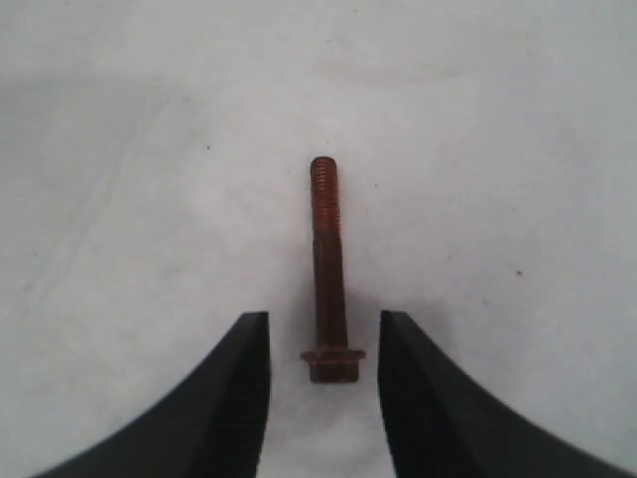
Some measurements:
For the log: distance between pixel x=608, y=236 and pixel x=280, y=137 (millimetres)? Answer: Around 118 millimetres.
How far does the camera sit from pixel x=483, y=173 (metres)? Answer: Around 0.171 metres.
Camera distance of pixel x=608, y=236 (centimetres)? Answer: Around 17.1 centimetres.
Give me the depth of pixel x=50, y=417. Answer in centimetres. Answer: Around 14.2 centimetres.
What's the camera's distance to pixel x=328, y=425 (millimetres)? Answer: Around 149 millimetres.
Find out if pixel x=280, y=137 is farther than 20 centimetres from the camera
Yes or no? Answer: No.
